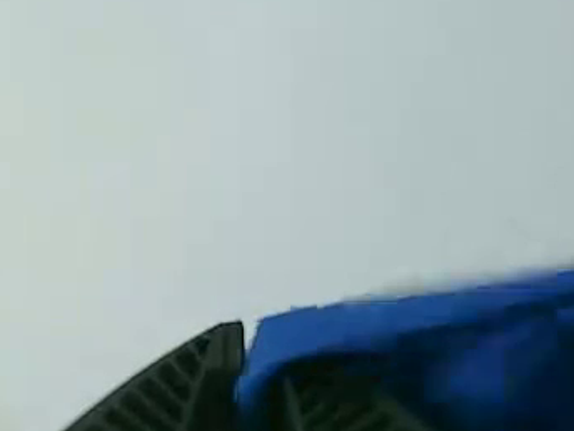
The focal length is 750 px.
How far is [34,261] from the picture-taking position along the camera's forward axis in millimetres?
621

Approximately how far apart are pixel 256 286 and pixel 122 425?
48.8 centimetres

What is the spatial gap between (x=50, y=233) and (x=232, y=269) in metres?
0.15

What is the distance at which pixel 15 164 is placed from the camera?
0.60 metres

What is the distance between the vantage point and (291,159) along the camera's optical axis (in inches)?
22.00

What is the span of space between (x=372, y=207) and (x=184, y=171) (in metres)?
0.15

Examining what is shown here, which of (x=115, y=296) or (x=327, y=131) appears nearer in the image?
(x=327, y=131)

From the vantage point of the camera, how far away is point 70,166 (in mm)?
593

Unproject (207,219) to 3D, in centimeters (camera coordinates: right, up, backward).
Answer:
(-6.2, -0.3, -58.4)

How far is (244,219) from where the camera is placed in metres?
0.58

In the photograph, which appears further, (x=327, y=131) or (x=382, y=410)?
(x=327, y=131)

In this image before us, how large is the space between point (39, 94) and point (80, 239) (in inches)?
4.66

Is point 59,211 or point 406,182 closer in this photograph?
point 406,182

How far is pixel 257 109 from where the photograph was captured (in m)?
0.55

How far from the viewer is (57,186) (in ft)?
1.97

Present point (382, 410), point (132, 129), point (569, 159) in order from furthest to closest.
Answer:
1. point (132, 129)
2. point (569, 159)
3. point (382, 410)

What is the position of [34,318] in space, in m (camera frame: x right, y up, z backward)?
(-0.213, -0.086, -0.635)

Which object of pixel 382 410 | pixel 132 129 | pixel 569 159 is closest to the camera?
pixel 382 410

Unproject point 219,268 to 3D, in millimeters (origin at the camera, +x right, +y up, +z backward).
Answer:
(-53, -41, -593)

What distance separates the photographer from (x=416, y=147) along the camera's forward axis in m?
0.54

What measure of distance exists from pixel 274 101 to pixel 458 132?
13.3 centimetres

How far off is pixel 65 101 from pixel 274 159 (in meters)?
0.17

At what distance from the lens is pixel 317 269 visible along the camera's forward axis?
57.8 centimetres
